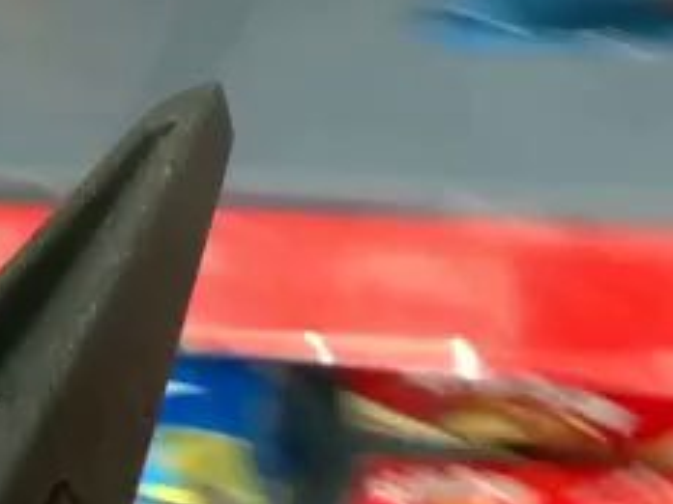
### From the viewpoint of this shot, is the red lip seen at (567,294) under 0.2 m away?
1. No 2. Yes
1.

### What's the range from the camera to point (166,79)?
1. 0.161 m 2. 0.315 m
2.

### What's the range from the camera to point (465,262)?
1. 0.152 m 2. 0.262 m 3. 0.452 m 4. 0.780 m
2.

### What's the range from the camera to point (384,114)?
1. 0.289 m 2. 0.478 m
1.

### Estimate the real-world distance between the red lip seen at (567,294) and point (668,366).
1. 0.255 m 2. 0.070 m 3. 0.134 m 4. 0.037 m
4.

